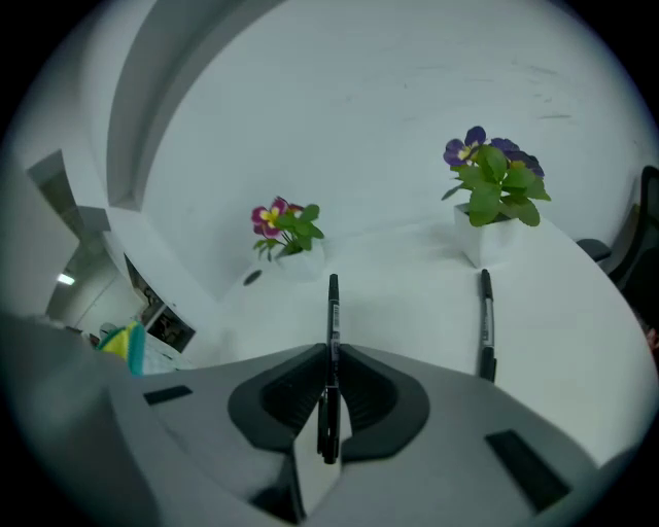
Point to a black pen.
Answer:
(333,308)

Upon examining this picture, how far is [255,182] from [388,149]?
0.312 metres

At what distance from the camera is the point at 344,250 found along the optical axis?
32.8 centimetres

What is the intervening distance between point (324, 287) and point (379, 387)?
20.7 centimetres

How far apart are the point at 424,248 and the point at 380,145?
8.09 inches

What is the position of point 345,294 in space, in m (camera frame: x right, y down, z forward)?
(0.021, 0.042, 0.233)

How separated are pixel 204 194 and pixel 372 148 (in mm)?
502

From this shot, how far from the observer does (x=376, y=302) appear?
0.200 m

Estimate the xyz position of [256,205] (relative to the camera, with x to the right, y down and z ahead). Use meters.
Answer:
(-0.202, -0.168, 0.380)

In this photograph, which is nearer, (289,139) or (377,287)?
(377,287)

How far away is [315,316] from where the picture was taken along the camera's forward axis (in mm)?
226

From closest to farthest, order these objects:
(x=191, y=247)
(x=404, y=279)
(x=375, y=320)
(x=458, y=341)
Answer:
(x=458, y=341) < (x=375, y=320) < (x=404, y=279) < (x=191, y=247)

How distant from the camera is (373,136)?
0.231 meters

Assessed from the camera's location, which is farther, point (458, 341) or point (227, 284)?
point (227, 284)

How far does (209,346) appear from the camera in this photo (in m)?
0.276

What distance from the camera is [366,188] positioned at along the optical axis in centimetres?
29.6

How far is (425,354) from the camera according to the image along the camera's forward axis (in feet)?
0.415

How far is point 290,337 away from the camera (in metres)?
0.214
